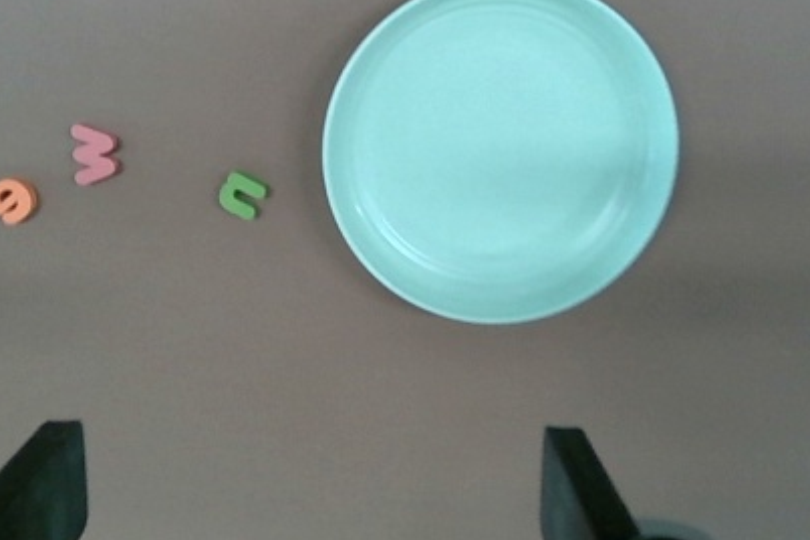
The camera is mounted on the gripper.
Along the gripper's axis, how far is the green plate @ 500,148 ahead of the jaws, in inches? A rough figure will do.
About 12 in

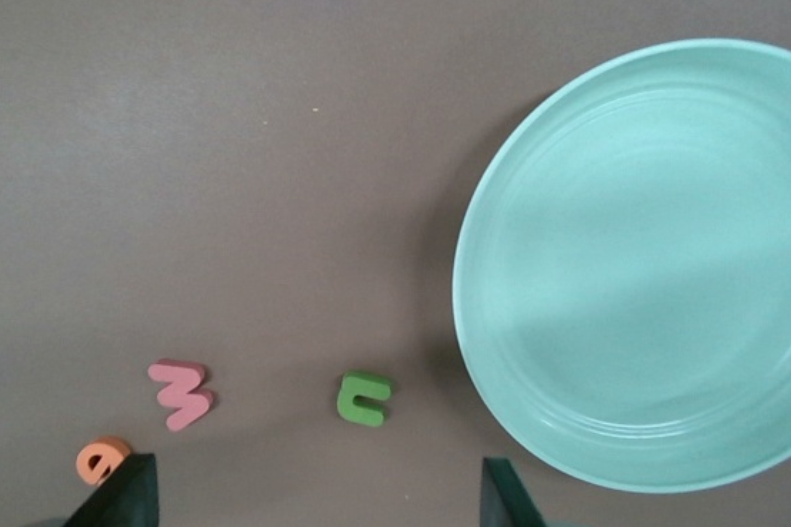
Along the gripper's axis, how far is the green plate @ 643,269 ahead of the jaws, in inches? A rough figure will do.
About 4 in

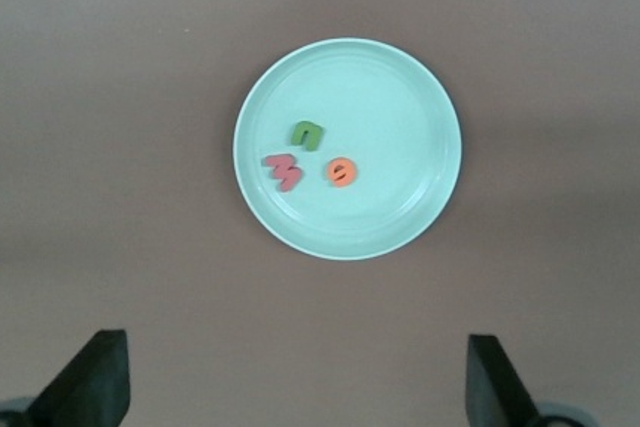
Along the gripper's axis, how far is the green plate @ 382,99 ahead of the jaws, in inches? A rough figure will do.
About 14 in

